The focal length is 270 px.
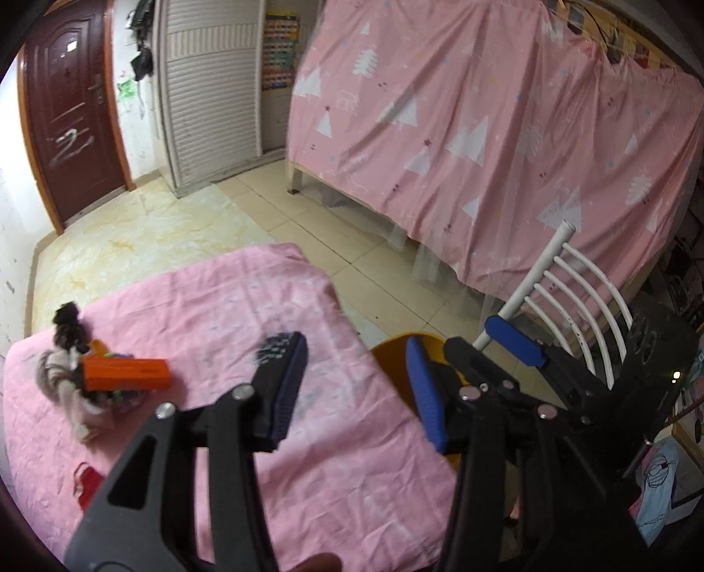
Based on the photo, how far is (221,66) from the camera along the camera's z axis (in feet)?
4.03

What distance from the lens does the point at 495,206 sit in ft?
3.22

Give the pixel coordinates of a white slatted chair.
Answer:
(572, 299)

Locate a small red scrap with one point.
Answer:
(86, 482)

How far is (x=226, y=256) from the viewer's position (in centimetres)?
32.5

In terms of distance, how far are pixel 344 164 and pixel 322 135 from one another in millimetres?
223

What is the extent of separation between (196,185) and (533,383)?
2.49 meters

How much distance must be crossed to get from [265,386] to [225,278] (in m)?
0.26

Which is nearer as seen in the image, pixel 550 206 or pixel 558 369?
pixel 558 369

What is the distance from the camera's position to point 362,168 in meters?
1.31

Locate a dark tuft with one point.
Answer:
(66, 321)

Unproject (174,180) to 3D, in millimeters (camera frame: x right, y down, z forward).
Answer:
(-1310, -705, 1550)

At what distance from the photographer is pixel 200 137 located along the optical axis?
149.6 cm

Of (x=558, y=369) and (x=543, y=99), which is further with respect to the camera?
(x=543, y=99)

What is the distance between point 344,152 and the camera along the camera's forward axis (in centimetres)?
132.8

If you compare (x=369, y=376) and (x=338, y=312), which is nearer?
(x=369, y=376)

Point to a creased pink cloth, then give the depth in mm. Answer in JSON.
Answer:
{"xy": [273, 308], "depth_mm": 289}

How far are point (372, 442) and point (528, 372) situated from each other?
4.068ft

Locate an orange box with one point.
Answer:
(126, 373)

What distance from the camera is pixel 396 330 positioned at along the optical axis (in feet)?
3.91

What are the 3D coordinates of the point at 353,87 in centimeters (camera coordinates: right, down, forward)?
(-1.4, -96.0, 112.5)

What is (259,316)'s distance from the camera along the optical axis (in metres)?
0.28
